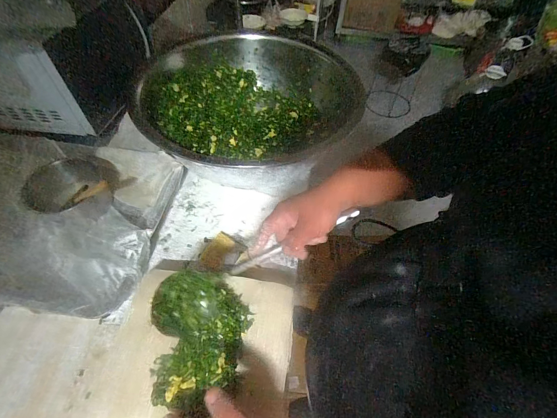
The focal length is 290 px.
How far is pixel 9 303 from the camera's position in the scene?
517 millimetres

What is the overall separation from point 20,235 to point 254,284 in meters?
0.535

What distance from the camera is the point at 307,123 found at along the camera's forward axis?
79.0 cm

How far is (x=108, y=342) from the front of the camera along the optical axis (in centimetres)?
53.0

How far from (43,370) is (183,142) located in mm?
493

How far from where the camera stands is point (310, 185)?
735mm

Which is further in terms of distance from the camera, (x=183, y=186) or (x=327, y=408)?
(x=183, y=186)

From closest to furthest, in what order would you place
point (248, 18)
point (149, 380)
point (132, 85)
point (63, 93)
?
1. point (149, 380)
2. point (63, 93)
3. point (132, 85)
4. point (248, 18)

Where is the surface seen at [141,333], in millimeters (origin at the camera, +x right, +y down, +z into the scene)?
(-229, 207, 490)

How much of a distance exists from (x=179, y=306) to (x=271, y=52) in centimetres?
81.4

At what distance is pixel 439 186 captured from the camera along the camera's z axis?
418 mm

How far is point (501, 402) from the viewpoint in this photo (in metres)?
0.333

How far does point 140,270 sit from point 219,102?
458mm

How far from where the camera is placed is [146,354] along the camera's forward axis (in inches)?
18.63

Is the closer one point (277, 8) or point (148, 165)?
point (148, 165)

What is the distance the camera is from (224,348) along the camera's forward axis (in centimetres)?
45.8

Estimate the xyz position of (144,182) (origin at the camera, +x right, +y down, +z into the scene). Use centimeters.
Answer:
(-33.6, -6.7, 73.8)

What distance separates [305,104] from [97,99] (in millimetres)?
583

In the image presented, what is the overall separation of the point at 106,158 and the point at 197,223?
29.9 centimetres

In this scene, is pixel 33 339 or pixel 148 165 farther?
pixel 148 165

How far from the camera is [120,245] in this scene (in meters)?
0.573

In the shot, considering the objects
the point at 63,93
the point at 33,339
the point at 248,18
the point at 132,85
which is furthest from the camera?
the point at 248,18

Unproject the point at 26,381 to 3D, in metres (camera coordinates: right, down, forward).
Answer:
(-0.418, 0.285, 0.488)
